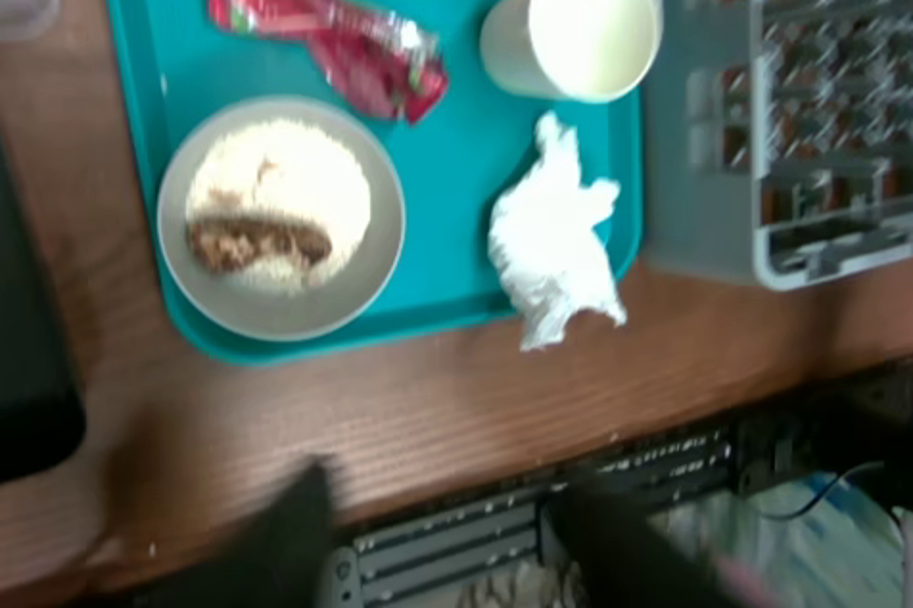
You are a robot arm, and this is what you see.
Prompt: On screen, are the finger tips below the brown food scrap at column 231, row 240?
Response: Yes.

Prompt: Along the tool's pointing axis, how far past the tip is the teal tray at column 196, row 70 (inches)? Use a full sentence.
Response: To be level with the teal tray at column 196, row 70, the gripper must still advance 10.4 inches.

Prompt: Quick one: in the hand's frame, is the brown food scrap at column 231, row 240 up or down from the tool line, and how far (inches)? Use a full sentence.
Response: The gripper's vertical error to the brown food scrap at column 231, row 240, expressed in its own frame, is 2.2 inches down.

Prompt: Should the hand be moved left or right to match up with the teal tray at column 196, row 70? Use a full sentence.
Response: The side of the gripper that the teal tray at column 196, row 70 is on is the left.

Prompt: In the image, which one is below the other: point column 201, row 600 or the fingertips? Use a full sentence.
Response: Point column 201, row 600 appears below the fingertips in the image.

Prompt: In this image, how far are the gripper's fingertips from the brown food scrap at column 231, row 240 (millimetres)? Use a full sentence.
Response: The distance from the fingertips to the brown food scrap at column 231, row 240 is 255 millimetres.

